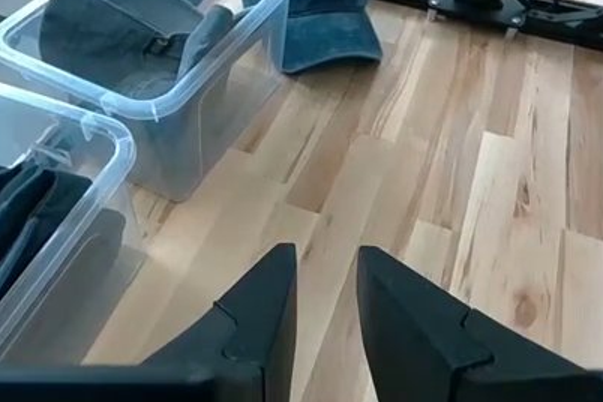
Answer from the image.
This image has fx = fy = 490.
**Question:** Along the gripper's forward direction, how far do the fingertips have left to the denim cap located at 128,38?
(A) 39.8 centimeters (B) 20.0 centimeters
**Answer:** A

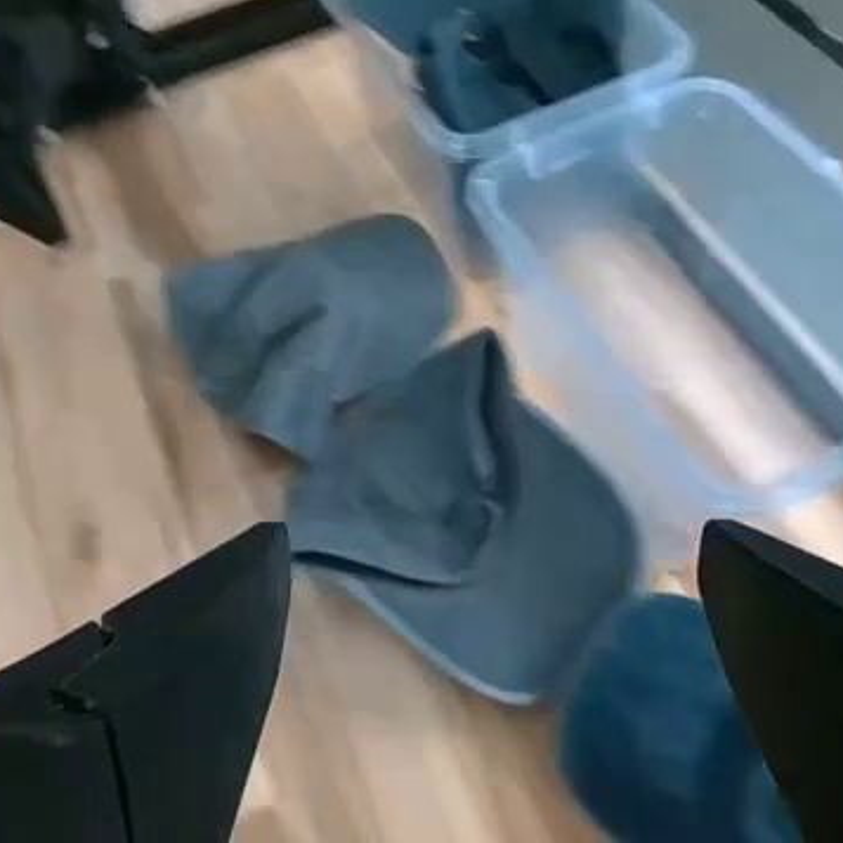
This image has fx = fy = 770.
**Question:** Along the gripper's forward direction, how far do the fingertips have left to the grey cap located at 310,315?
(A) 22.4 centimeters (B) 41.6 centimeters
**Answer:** B

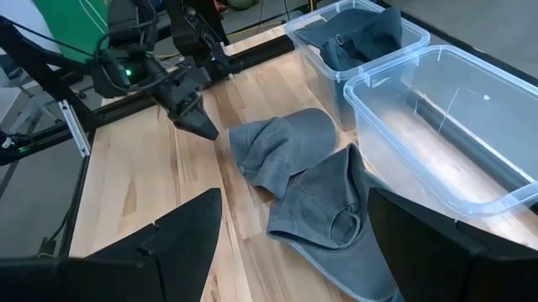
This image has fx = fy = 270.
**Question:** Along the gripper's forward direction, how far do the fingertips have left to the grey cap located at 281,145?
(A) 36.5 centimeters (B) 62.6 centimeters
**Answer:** A

